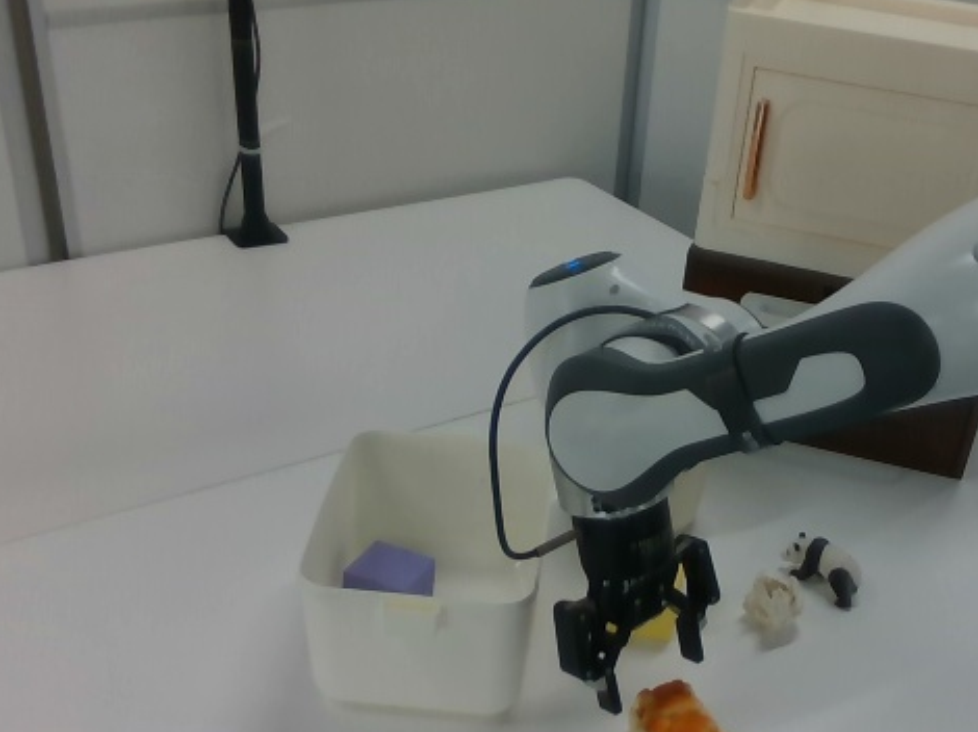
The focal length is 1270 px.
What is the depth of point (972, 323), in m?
0.654
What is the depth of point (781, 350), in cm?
68.8
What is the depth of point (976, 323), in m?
0.653
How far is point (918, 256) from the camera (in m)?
0.671
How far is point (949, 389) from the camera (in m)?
0.675
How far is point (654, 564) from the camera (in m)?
0.937
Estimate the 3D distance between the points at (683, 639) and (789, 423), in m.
0.374
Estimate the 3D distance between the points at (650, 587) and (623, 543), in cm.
6.6
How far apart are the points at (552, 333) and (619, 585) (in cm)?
20.7
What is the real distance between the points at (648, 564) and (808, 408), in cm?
27.4
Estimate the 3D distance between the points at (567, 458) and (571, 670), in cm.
24.3
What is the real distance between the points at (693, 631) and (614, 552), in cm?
13.2
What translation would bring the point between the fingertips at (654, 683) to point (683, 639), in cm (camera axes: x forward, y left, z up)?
2.1, -2.5, 3.3
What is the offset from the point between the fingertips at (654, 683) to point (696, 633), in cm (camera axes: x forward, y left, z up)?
0.3, -3.4, 4.0
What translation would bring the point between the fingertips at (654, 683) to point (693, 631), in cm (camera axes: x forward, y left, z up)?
0.4, -3.2, 4.1
